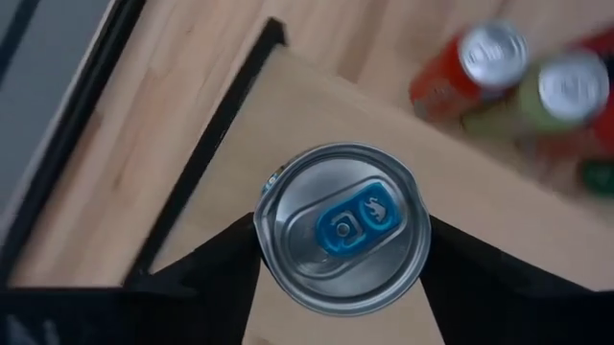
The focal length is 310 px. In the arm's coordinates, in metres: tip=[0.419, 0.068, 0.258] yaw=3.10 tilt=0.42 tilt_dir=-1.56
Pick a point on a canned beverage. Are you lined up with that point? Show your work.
Canned beverage: at (342, 220)
Spot straight below the gripper: (337, 229)
Offset right in the image ≈ 0.000 m
Offset up in the image ≈ 0.004 m
Image right, in the arm's axes = (cos(yaw), sin(yaw)) = (cos(3.10), sin(3.10)) = (-0.999, 0.042)
Image up, in the arm's axes = (-sin(yaw), cos(yaw)) = (-0.042, -0.999)
Move = offset right × image right + offset up × image up = 0.000 × (-0.999, 0.042) + 0.004 × (-0.042, -0.999) = (0.000, -0.004) m
Goal = tip + move = (0.419, 0.068) + (0.000, -0.004) = (0.419, 0.064) m
Distance to move = √(0.000² + (-0.004)²) = 0.004 m
Lined up (within 0.02 m)? 0.004 < 0.02, so yes
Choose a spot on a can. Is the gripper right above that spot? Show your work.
Can: at (557, 100)
Spot straight below the gripper: (337, 229)
Offset right in the image ≈ 0.180 m
Offset up in the image ≈ 0.086 m
Image right, in the arm's axes = (cos(yaw), sin(yaw)) = (cos(3.10), sin(3.10)) = (-0.999, 0.042)
Image up, in the arm's axes = (-sin(yaw), cos(yaw)) = (-0.042, -0.999)
Move = offset right × image right + offset up × image up = 0.180 × (-0.999, 0.042) + 0.086 × (-0.042, -0.999) = (-0.183, -0.078) m
Goal = tip + move = (0.419, 0.068) + (-0.183, -0.078) = (0.236, -0.010) m
Distance to move = √((-0.183)² + (-0.078)²) = 0.199 m
Lined up (within 0.02 m)? 0.199 ≥ 0.02, so no
